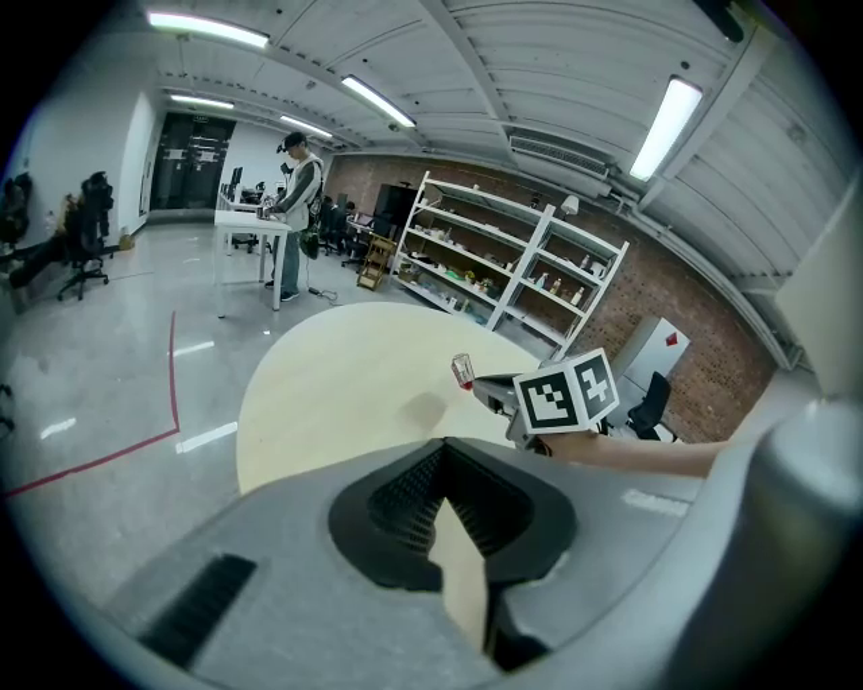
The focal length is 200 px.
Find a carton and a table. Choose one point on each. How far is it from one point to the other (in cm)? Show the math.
Carton: at (464, 372), depth ~ 34.8 cm
Table: at (336, 378), depth ~ 35.2 cm
Offset in the image plane ~ 23.6 cm
Depth offset = 35.2 - 34.8 = 0.4 cm
Distance = sqrt(offset in the image plane**2 + depth offset**2) = sqrt(23.6**2 + 0.4**2) = 23.6 cm
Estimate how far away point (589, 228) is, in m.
2.250
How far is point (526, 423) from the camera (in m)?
0.198
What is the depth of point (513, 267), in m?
2.488
